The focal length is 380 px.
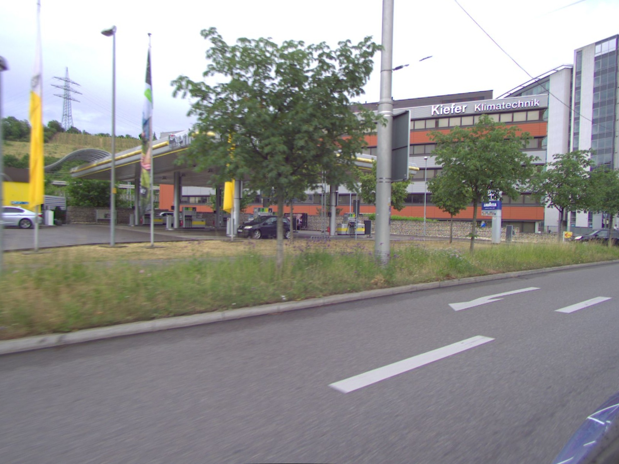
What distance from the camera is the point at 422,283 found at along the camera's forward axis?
1028 cm

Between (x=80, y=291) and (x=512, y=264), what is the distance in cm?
1415

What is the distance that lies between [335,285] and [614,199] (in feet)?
88.4

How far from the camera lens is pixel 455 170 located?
15044mm

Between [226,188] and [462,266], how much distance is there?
421 inches

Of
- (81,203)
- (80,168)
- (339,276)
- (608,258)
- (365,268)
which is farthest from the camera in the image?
(81,203)

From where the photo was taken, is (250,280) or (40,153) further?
(40,153)

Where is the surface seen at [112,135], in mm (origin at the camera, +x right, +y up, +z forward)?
(-7740, 3625, 14675)

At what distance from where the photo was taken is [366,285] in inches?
363

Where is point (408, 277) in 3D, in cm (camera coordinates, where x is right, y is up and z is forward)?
(261, -117, 1033)

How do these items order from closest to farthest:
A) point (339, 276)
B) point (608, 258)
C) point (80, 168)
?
1. point (339, 276)
2. point (608, 258)
3. point (80, 168)

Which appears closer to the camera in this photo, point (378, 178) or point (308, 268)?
point (308, 268)

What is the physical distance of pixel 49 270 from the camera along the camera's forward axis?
6014mm

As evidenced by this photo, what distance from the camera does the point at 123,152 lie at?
27.2 metres

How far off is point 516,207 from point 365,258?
5550cm

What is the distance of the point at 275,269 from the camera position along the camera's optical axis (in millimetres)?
8962

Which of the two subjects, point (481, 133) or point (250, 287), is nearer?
point (250, 287)

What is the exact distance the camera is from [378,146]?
464 inches

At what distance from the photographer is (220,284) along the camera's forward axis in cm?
775

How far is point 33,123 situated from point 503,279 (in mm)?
15726

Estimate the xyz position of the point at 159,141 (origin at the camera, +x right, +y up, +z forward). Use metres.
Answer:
(-9.09, 5.25, 22.76)

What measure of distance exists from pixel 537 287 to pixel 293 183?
734cm

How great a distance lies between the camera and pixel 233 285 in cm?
758
